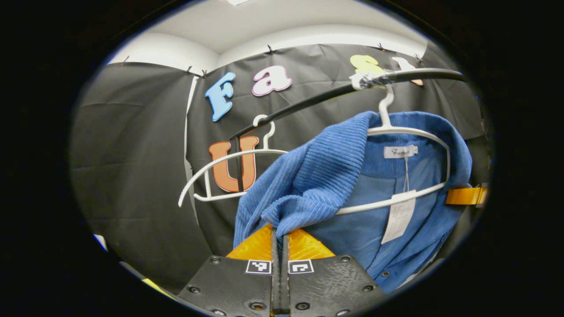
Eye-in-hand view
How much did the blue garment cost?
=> The photo doesn't show a readable price, so I can't tell.
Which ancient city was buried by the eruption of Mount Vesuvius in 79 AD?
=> Pompeii
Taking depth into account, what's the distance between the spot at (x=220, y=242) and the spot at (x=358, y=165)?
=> Somewhere around 871 mm.
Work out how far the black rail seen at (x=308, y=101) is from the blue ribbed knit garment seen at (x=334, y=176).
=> Roughly 142 mm.
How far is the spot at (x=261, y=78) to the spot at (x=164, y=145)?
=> Best guess: 655 mm.
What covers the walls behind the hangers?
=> Black fabric or sheeting
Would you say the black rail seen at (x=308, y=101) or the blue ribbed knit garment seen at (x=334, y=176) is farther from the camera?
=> The black rail, it's more distant.
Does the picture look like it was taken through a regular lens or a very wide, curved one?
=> A very wide, fisheye-like lens
